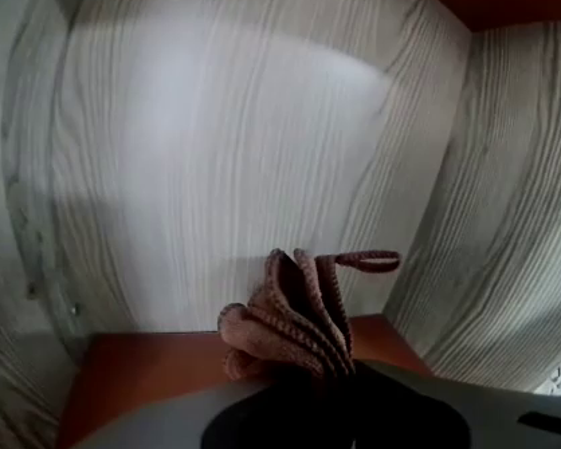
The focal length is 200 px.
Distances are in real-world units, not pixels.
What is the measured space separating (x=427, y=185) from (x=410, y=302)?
97 mm

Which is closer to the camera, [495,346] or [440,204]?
[495,346]

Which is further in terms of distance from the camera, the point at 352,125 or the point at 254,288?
the point at 254,288

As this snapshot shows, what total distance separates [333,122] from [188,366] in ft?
0.551

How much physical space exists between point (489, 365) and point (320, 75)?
0.193 m

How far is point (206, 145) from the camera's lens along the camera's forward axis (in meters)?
0.099

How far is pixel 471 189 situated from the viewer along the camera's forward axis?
96 mm

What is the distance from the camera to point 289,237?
4.82 inches

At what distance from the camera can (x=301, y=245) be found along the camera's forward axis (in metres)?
0.126

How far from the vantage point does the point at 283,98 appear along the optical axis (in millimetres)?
97

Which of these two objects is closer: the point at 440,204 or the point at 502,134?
the point at 502,134

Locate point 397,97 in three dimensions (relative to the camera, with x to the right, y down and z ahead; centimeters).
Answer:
(6.6, -8.1, 10.2)

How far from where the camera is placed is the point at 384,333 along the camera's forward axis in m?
0.138

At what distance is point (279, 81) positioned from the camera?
9.4 centimetres

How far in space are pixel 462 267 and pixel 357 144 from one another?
105 mm

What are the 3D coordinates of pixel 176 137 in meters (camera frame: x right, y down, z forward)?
(-0.051, -0.042, 0.095)

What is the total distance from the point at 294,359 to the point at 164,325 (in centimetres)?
9.9

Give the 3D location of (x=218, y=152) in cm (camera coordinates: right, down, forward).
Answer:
(-3.1, -3.6, 10.1)

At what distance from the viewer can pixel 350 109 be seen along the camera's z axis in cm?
10.3

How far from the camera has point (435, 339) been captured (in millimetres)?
103

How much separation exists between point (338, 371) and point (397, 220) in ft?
0.362
